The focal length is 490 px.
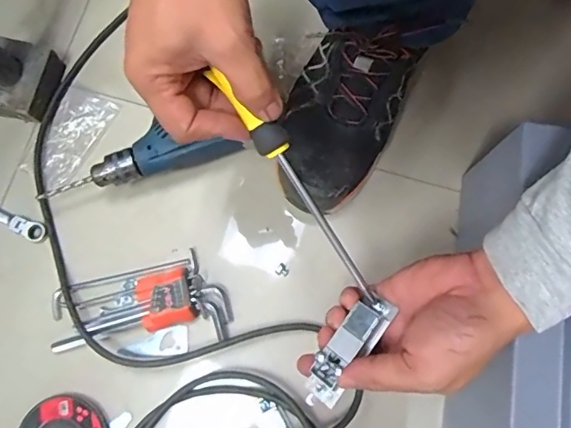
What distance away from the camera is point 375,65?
445 mm

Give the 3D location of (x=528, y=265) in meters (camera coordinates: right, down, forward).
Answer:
(0.141, 0.030, 0.286)

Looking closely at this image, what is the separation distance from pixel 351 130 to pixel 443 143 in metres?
0.132

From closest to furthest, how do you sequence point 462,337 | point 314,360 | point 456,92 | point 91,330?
point 462,337, point 314,360, point 91,330, point 456,92

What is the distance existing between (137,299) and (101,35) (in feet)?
1.007

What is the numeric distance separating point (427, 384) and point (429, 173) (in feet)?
0.937

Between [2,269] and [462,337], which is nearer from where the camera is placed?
[462,337]

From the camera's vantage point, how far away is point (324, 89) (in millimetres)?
473

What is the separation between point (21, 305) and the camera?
0.498 m

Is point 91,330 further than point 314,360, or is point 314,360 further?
point 91,330

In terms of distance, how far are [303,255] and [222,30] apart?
0.951ft

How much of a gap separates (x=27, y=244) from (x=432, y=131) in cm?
44.4

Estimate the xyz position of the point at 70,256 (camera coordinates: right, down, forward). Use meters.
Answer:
(-0.224, 0.044, 0.513)

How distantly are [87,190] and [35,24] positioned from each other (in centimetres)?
21.7

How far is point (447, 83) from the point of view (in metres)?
0.540

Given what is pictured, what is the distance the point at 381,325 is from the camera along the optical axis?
1.116 feet

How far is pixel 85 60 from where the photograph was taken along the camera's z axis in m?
0.561

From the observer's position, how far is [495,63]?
0.543m

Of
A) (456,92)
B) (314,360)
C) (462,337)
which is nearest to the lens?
(462,337)

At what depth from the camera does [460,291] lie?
0.306m

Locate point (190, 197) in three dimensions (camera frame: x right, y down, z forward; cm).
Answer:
(-10.1, -1.8, 52.3)

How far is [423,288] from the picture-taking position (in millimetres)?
323
